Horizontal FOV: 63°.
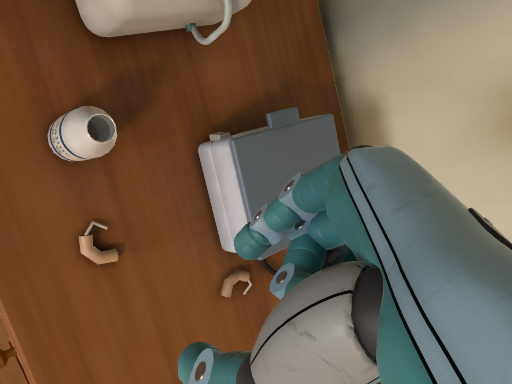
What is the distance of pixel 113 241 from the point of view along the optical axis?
0.389 metres

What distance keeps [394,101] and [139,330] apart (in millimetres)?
401

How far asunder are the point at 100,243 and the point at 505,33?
1.439ft

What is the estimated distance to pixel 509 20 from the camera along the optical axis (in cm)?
40.9

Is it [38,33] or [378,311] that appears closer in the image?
[378,311]

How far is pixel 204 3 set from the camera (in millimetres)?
356

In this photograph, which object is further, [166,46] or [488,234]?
[166,46]

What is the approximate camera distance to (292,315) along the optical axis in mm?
103

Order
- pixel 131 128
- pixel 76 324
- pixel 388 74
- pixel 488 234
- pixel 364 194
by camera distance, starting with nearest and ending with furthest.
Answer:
pixel 488 234 < pixel 364 194 < pixel 76 324 < pixel 131 128 < pixel 388 74

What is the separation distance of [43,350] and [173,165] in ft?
0.654

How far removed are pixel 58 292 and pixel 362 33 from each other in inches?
17.90

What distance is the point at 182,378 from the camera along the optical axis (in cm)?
16.4

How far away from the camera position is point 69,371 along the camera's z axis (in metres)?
0.367

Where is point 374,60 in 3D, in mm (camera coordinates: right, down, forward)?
(151, -167, 535)

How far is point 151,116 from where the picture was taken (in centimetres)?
41.0

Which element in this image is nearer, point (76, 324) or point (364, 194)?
point (364, 194)

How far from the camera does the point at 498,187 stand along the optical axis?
18.50 inches

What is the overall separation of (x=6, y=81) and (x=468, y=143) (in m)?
0.465

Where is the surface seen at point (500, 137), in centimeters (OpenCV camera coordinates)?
(26.2, -5.8, 45.1)

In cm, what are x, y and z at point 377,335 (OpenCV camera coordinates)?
(2.6, 3.0, 8.9)

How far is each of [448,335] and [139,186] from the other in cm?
36.2

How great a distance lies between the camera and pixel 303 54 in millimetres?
532

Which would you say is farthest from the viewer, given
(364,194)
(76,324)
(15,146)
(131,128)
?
(131,128)
